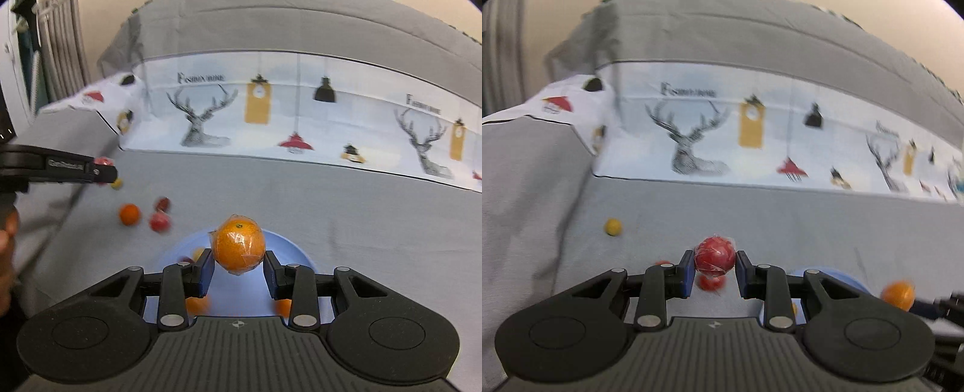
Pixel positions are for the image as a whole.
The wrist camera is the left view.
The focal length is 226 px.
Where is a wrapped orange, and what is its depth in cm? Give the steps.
Pixel: (238, 246)
Edge pixels: (222, 224), (256, 266)
Span in pixels = √((256 − 222)² + (266 − 224)²) = 54 px
Physical span ≈ 3.4 cm
Distance from the camera = focal length × physical span ÷ span in pixels = 226 × 3.4 ÷ 54 = 14.2 cm
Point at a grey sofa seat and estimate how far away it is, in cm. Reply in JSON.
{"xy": [347, 205], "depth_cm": 35.9}
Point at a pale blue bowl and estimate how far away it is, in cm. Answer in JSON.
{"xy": [290, 250], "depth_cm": 28.0}
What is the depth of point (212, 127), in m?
0.558
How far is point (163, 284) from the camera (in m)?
0.079
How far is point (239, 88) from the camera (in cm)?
53.1
